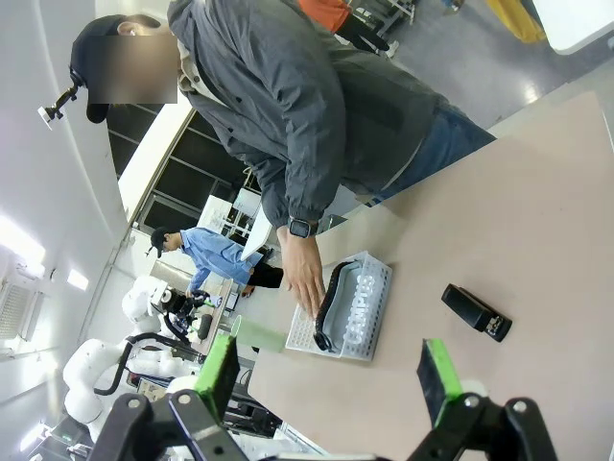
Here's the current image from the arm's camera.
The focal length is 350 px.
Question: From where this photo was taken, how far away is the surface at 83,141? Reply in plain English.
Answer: Roughly 2.62m.

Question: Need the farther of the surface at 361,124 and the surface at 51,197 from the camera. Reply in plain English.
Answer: That would be the surface at 51,197.

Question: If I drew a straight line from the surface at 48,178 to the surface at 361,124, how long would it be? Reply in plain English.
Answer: It's about 2.70m.

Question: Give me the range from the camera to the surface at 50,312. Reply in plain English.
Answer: Roughly 2.91m from the viewpoint.

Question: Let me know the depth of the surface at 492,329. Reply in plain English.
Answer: It's 0.39m away.

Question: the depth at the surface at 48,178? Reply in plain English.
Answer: 2.25m or so.

